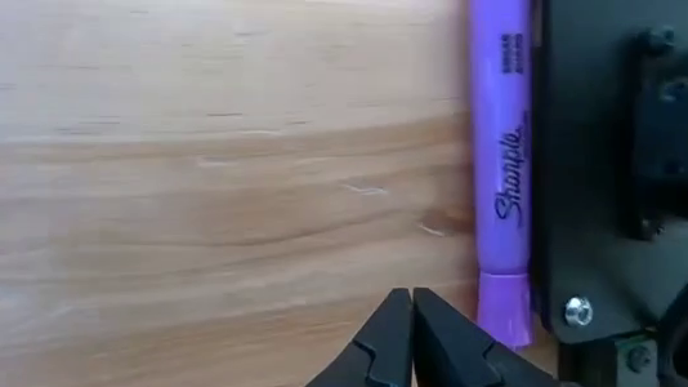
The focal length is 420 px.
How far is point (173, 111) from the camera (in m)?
0.115
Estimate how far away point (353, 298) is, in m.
0.138
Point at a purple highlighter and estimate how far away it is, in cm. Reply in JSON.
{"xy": [505, 56], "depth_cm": 13.0}
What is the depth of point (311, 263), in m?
0.132
